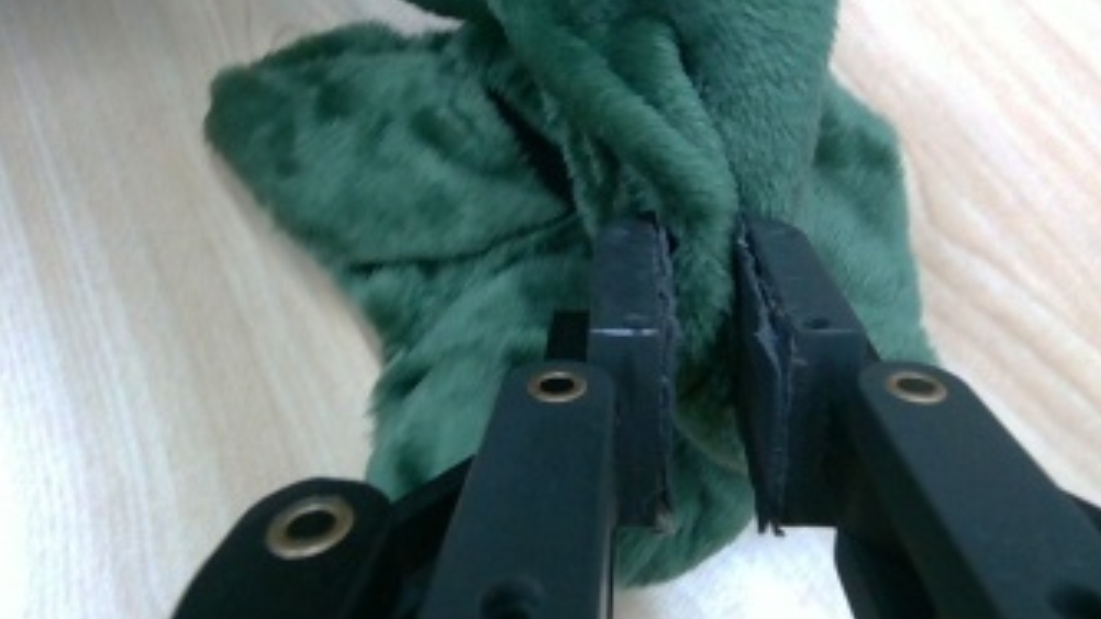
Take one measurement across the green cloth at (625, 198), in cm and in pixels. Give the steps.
True span ≈ 12.6 cm
Opposite edges: (306, 248), (899, 157)
Span in pixels = √((899 − 306)² + (248 − 157)²) = 600 px
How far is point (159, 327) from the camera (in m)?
0.161
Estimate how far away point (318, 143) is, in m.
0.153
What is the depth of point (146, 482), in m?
0.146
